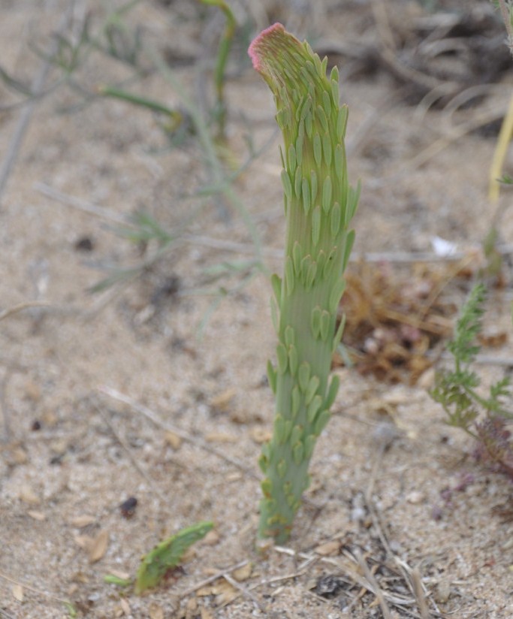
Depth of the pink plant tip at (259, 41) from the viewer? That's 342 millimetres.
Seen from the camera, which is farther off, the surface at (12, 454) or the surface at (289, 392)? My answer is the surface at (12, 454).
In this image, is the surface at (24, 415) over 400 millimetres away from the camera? yep
